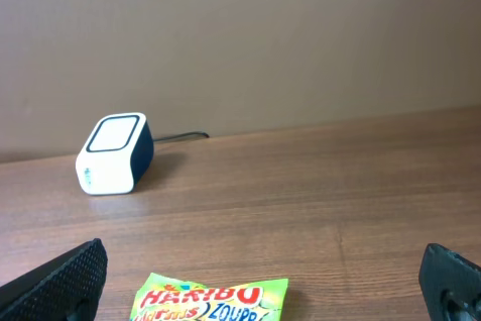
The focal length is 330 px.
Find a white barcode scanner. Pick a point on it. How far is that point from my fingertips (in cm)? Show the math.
Where the fingertips would meet: at (262, 258), depth ≈ 9.5 cm
White barcode scanner: at (117, 153), depth ≈ 48.2 cm
Ahead = object depth - fingertip depth = 48.2 - 9.5 = 38.7 cm
Right of the fingertips ≈ -21.5 cm
Down from the fingertips ≈ -1.1 cm
Straight-line distance = sqrt(ahead^2 + right^2 + down^2) = sqrt(38.7^2 + (-21.5)^2 + (-1.1)^2) = 44.3 cm
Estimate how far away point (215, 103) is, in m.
0.621
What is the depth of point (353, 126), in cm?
60.6
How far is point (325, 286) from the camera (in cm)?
30.0
